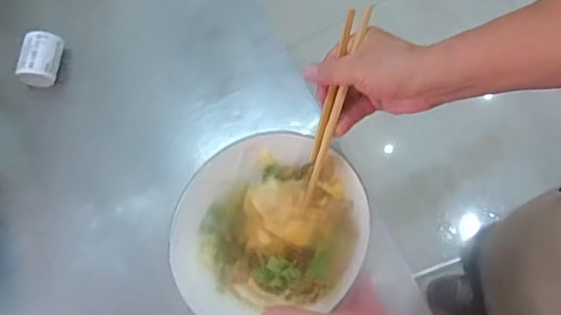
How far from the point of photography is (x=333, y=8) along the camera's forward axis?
5.387 ft

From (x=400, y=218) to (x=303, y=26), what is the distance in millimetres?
680

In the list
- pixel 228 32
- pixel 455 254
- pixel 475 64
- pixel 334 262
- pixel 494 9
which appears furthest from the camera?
pixel 494 9

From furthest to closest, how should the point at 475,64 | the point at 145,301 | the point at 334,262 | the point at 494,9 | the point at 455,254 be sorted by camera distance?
the point at 494,9, the point at 455,254, the point at 145,301, the point at 334,262, the point at 475,64

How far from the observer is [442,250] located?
4.816ft

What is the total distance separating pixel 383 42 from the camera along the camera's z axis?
0.468 m

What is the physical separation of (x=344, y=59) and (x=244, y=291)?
24.4 centimetres

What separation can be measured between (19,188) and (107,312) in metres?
0.184

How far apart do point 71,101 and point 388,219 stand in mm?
996

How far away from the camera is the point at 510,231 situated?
717 millimetres

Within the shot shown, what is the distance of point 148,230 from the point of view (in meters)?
0.672

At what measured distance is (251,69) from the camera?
2.232ft

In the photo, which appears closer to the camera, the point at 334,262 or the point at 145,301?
the point at 334,262

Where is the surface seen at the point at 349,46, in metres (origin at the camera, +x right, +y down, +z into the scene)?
(0.069, -0.110, 0.497)

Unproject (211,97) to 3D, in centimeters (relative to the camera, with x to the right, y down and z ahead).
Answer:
(-8.4, -8.0, 68.5)

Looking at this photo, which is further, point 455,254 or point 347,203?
point 455,254

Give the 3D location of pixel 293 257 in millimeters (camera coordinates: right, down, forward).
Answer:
(16, 92, 508)

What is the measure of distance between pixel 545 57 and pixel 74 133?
55.7 cm

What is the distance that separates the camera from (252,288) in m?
0.528

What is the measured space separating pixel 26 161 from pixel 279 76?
31.5cm

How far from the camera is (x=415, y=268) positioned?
4.788ft

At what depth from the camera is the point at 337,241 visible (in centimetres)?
51.3

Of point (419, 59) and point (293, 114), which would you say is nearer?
point (419, 59)
